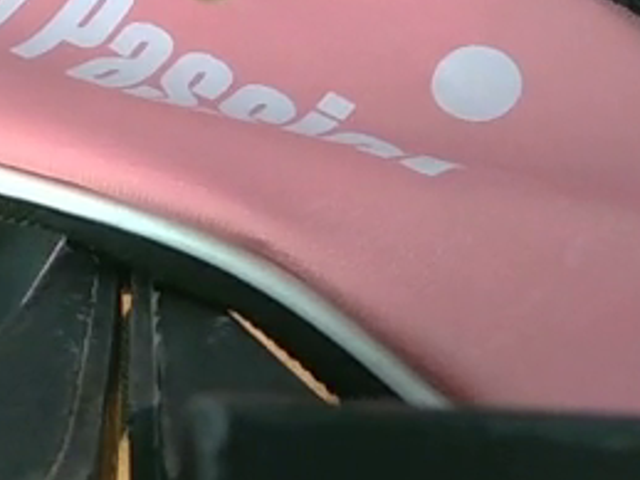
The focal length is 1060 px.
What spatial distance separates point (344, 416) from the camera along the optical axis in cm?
3.6

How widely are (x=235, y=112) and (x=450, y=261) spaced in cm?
3.8

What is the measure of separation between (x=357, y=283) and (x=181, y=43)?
49 mm

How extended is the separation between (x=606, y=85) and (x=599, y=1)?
1.2cm

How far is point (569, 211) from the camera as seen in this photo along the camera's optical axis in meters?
0.133

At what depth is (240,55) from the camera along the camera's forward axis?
14.8 cm

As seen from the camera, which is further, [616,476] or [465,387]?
[465,387]

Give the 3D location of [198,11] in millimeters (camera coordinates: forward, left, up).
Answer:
(151, 17, 33)

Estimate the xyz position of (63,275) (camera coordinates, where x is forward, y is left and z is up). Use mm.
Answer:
(117, 29, -4)

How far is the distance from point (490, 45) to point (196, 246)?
54 millimetres

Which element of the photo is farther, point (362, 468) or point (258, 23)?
point (258, 23)

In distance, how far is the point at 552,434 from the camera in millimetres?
36

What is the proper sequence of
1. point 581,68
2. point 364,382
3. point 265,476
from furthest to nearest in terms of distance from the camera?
point 581,68 > point 364,382 > point 265,476

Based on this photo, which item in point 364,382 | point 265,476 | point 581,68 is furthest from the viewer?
point 581,68

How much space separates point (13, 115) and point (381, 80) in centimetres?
5.0

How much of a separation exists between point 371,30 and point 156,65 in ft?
0.100

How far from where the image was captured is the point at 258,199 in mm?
122

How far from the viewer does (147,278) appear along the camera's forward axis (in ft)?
0.380

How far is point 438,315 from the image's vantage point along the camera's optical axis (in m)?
0.123

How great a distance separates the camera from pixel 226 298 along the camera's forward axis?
0.377 feet

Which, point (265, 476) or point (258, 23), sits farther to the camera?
point (258, 23)

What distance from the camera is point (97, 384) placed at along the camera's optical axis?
0.089 metres

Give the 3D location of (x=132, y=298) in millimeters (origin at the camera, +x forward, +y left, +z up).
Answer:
(112, 20, -6)
